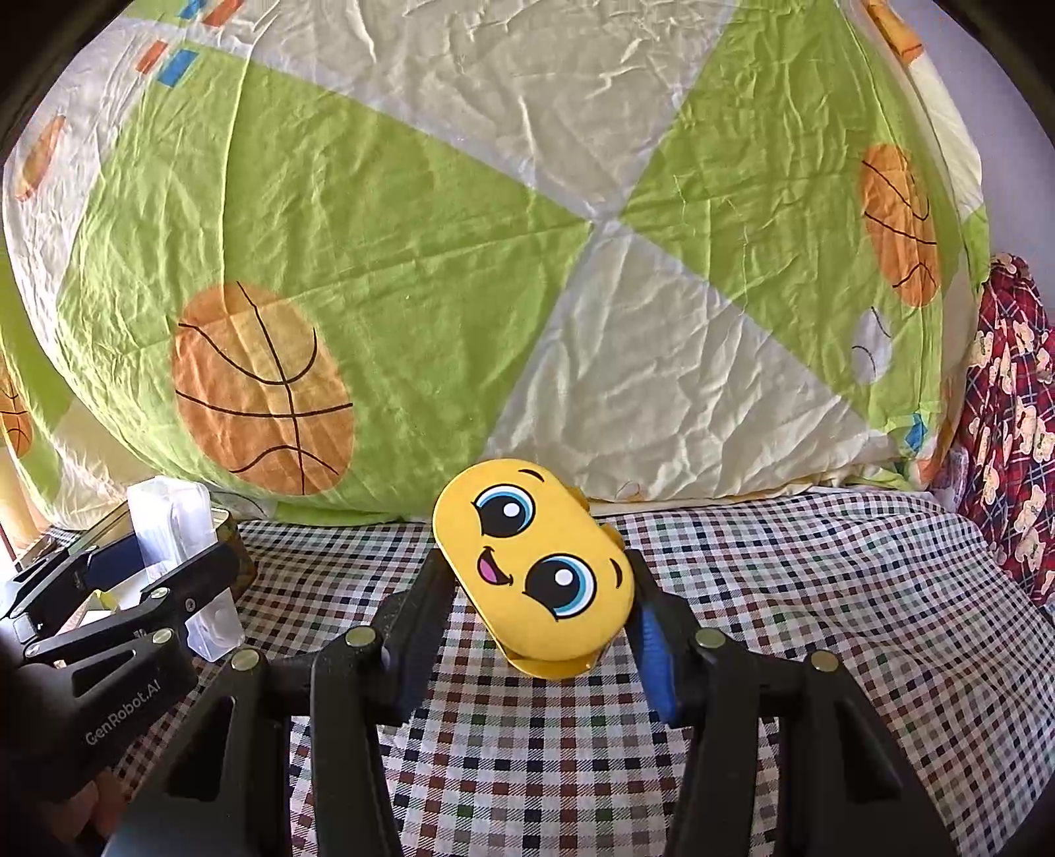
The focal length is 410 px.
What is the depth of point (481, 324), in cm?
22.4
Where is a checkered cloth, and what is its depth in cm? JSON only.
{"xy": [507, 763], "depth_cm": 13.4}
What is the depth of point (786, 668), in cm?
6.4
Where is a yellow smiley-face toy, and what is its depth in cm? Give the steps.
Location: (547, 578)
Opposite edges: (473, 603), (599, 525)
Apparent size = √((599 - 473)² + (603 - 525)²) = 148 px
Actual size ≈ 3.7 cm
Depth = focal length · actual size / apparent size = 410 · 3.7 / 148 = 10.2 cm
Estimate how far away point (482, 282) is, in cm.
21.5
